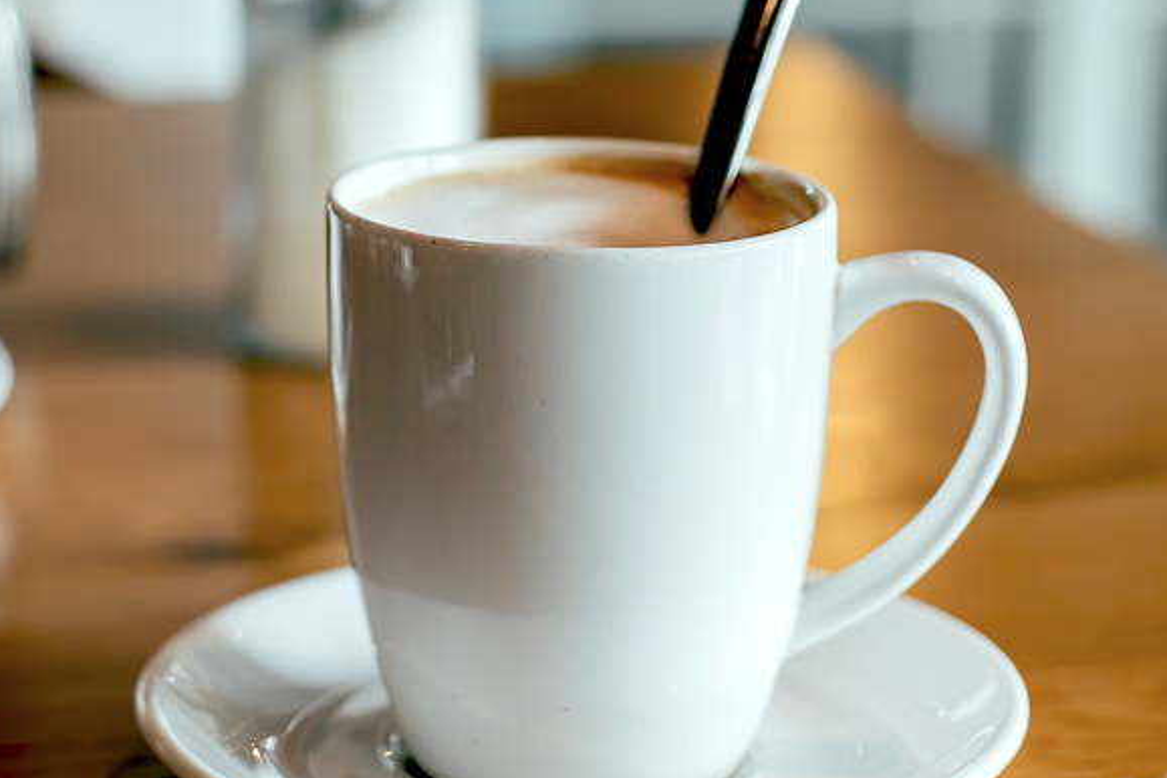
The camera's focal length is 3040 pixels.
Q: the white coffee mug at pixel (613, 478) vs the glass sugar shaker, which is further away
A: The glass sugar shaker is the farther one.
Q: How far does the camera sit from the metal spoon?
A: The camera is 52.2 centimeters from the metal spoon.
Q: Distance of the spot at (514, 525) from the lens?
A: About 50.4 centimeters from the camera.
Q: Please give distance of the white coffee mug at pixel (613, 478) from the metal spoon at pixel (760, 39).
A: 8.2 centimeters or so.
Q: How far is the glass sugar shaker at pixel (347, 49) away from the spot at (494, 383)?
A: Around 30.5 centimeters.
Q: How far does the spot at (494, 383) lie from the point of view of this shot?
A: I'd estimate 49.9 centimeters.
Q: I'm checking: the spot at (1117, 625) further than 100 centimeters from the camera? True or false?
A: False.
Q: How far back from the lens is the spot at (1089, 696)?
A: Roughly 58.1 centimeters from the viewpoint.
